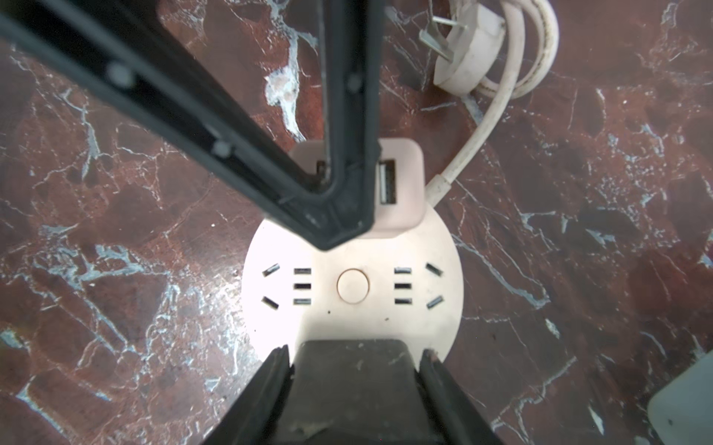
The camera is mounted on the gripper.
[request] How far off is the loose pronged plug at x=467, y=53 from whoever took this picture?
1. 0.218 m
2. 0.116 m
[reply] 2
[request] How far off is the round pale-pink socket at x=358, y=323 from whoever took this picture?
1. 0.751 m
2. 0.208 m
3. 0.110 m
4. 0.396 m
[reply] 3
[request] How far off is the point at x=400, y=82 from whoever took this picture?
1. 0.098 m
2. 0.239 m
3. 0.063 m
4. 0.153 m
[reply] 4
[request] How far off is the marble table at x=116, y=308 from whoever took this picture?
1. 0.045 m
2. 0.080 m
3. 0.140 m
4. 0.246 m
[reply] 3
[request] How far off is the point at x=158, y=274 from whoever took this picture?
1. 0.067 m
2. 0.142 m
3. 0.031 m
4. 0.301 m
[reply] 2
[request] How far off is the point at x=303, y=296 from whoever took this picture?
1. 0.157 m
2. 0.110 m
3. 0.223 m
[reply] 2
